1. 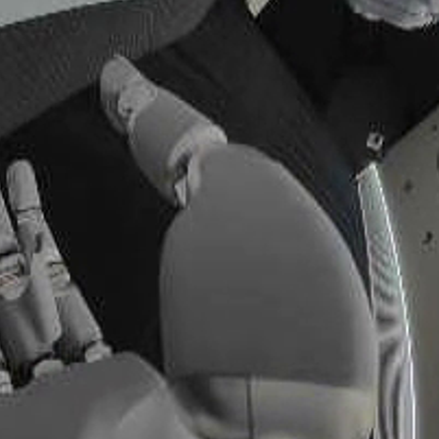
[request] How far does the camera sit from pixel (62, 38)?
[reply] Around 23.2 cm.
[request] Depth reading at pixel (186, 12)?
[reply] Around 56.7 cm.
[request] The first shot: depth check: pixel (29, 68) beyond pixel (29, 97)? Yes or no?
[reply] No.
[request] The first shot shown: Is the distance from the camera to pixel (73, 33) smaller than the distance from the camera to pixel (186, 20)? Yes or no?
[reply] Yes.
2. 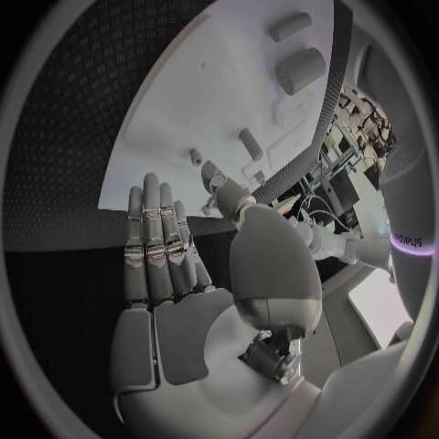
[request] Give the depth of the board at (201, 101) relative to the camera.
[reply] Around 9.8 cm.
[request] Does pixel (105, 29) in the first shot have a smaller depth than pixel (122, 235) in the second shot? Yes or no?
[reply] No.
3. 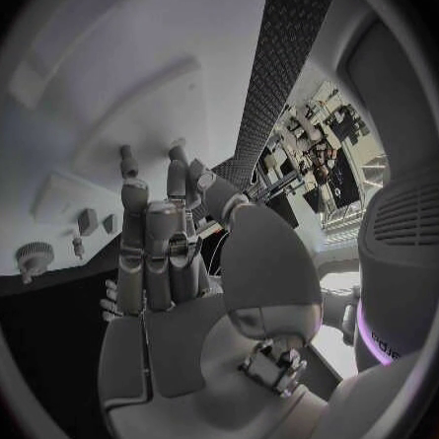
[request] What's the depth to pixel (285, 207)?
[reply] Around 117.9 cm.
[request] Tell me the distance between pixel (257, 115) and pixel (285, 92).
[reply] Around 5.1 cm.
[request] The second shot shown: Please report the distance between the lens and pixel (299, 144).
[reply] Around 26.6 cm.
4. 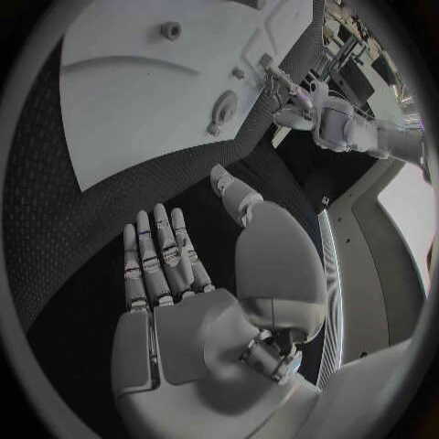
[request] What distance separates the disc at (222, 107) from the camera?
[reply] Around 18.4 cm.
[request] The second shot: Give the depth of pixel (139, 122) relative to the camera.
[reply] Around 8.3 cm.
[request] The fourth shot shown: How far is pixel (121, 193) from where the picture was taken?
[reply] Around 16.1 cm.
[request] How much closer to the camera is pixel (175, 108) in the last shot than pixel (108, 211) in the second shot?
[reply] 2.7 cm.
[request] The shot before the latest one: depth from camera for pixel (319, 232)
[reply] Around 318.5 cm.
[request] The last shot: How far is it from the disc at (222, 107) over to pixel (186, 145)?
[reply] Around 8.6 cm.
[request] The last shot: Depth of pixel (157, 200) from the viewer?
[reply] Around 26.9 cm.
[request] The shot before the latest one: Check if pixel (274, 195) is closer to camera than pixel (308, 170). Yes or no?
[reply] Yes.
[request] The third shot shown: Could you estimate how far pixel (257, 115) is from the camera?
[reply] Around 16.0 cm.
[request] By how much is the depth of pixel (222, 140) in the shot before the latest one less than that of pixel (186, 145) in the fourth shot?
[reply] 4.1 cm.
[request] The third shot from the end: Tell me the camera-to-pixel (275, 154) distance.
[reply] Around 25.7 cm.
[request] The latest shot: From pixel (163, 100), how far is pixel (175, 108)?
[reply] Around 2.4 cm.
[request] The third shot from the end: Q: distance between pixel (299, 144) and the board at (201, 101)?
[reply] Around 30.4 cm.
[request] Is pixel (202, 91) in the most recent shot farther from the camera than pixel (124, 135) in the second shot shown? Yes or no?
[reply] Yes.
